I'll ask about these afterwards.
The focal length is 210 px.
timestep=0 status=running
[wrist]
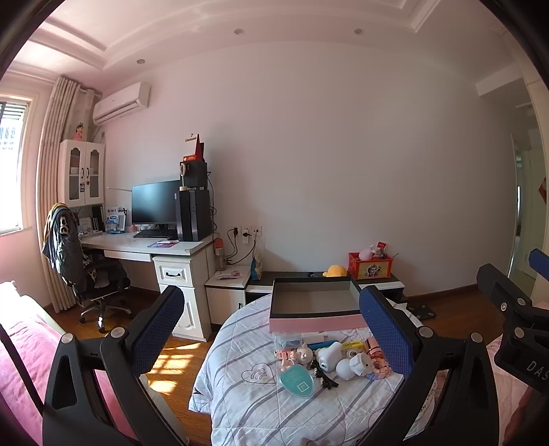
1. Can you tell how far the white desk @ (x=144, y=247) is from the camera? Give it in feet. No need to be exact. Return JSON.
{"estimate_ft": 4}
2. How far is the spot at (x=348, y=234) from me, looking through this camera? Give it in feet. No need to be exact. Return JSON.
{"estimate_ft": 5}
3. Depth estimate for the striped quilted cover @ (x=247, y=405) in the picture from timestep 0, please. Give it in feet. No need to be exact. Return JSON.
{"estimate_ft": 1}
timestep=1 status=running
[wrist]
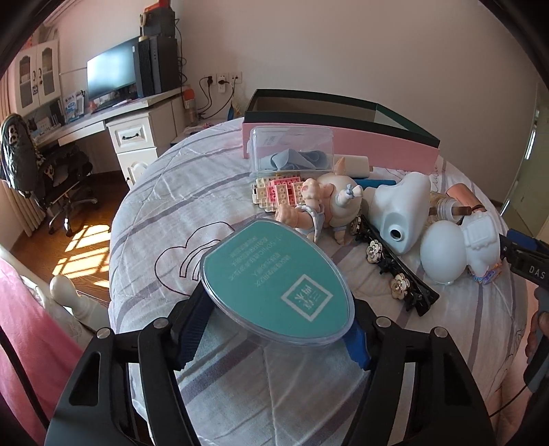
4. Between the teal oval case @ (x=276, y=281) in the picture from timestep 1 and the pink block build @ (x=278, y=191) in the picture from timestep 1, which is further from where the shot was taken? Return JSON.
{"estimate": "pink block build"}
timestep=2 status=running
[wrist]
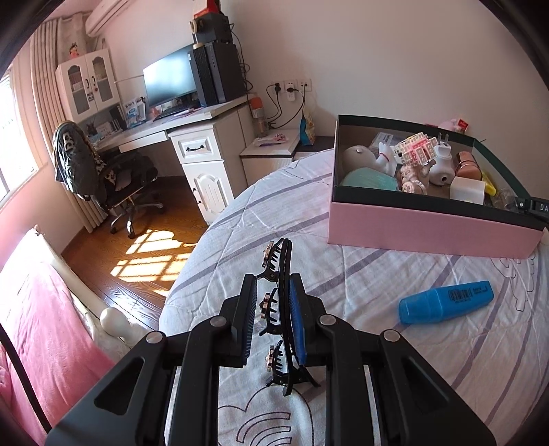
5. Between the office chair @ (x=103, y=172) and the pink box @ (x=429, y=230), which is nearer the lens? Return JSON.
{"estimate": "pink box"}
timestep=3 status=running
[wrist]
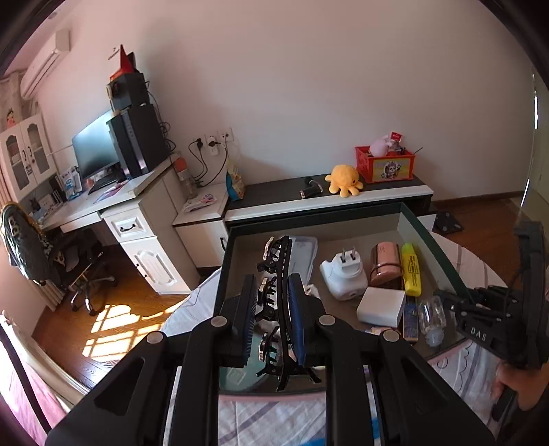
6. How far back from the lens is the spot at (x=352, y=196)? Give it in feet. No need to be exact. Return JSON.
{"estimate_ft": 3}
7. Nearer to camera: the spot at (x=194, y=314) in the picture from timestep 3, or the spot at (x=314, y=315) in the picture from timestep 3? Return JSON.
{"estimate": "spot at (x=314, y=315) in the picture from timestep 3"}
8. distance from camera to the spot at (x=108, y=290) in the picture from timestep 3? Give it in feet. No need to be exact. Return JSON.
{"estimate_ft": 4}
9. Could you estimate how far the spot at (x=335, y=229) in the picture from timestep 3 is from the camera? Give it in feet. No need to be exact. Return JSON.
{"estimate_ft": 1}
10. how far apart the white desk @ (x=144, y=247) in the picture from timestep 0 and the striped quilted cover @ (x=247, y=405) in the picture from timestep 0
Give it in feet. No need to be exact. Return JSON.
{"estimate_ft": 4}
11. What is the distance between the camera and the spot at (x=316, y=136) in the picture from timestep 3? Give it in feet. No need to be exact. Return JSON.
{"estimate_ft": 4}
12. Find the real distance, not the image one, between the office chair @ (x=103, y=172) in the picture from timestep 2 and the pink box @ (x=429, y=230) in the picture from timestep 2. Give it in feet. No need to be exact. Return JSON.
{"estimate_ft": 5}
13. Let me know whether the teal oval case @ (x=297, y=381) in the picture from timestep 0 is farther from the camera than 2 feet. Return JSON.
{"estimate": false}
